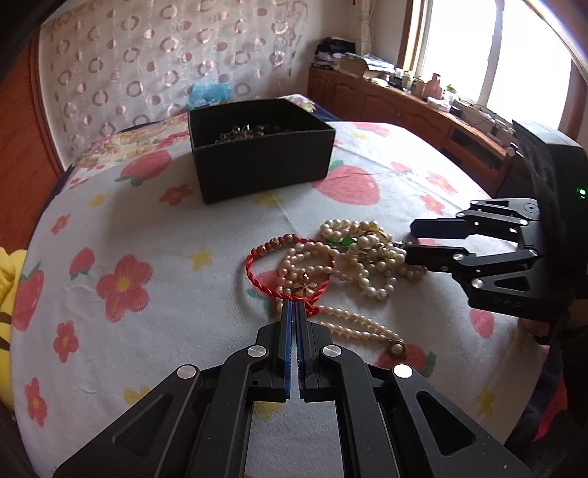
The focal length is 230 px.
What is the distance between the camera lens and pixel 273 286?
0.144 metres

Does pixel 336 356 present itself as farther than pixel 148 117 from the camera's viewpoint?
No

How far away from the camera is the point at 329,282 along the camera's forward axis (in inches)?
5.90

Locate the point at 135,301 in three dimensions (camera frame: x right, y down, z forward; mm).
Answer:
(-110, 35, 126)

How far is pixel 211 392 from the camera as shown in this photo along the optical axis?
6.4 centimetres

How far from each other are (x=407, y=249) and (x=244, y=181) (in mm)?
145

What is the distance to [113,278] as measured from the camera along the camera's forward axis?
0.437 feet

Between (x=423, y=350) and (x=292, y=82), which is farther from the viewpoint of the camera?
(x=292, y=82)

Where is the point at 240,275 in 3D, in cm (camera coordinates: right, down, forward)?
(-3.6, 1.7, 14.8)

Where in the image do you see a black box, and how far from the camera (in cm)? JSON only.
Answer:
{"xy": [264, 161], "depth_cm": 17.9}

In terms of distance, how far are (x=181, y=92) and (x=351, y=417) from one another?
2139 millimetres

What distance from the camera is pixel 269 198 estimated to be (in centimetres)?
20.0

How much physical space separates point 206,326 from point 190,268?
4.5 centimetres

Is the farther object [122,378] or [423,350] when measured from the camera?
[423,350]

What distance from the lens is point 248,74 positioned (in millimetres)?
1507

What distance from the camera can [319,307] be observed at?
135mm

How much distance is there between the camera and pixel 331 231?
0.169 m

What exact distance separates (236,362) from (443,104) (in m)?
1.555

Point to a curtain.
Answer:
[164,59]
